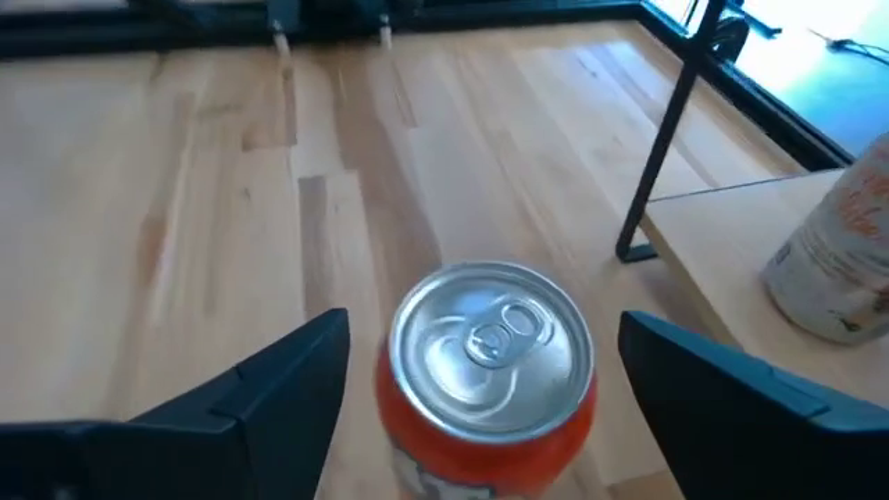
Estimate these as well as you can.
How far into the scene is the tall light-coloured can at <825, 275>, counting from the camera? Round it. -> Somewhere near 20 cm.
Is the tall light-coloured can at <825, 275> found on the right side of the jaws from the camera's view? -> Yes
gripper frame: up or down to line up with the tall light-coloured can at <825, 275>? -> The gripper should go down.
